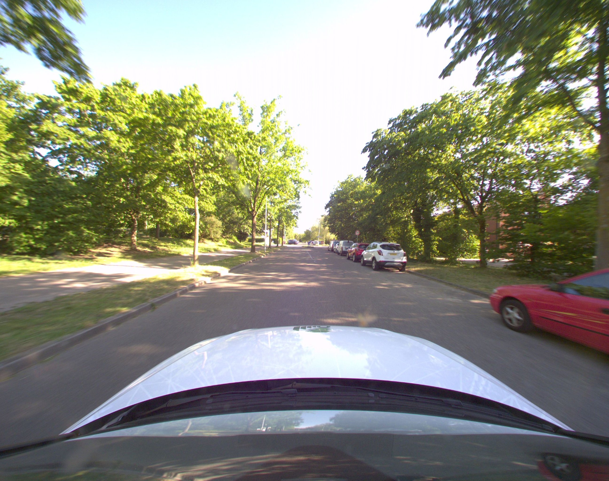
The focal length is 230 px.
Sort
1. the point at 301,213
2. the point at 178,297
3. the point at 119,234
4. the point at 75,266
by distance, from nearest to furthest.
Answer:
the point at 178,297 < the point at 75,266 < the point at 119,234 < the point at 301,213

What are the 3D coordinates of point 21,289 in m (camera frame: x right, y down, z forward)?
(-7.54, 1.30, 5.97)

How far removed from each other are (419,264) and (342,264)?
205 inches

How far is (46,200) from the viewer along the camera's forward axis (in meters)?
10.8

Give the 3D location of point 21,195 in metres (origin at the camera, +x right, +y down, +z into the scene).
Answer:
(-12.73, -1.89, 10.11)

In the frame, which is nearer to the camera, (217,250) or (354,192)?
(217,250)

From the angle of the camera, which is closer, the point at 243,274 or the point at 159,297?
the point at 159,297

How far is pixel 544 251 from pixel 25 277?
2000cm

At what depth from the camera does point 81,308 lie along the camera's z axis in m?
4.53

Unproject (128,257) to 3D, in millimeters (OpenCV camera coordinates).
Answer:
(-10879, 1128, 13774)

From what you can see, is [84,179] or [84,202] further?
[84,179]

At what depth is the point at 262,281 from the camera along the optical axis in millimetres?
8655

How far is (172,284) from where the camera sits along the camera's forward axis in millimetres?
7231

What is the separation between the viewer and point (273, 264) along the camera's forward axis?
49.5 feet

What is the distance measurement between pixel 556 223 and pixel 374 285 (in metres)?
6.51

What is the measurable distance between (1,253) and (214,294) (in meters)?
12.2

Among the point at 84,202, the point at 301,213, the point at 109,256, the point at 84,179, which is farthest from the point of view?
the point at 301,213

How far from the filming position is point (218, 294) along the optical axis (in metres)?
6.63

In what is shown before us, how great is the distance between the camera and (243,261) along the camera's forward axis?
15320 mm

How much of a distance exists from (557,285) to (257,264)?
13586 mm

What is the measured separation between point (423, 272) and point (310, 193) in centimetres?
1107

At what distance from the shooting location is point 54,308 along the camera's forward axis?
454cm

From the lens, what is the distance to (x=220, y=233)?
3315 centimetres
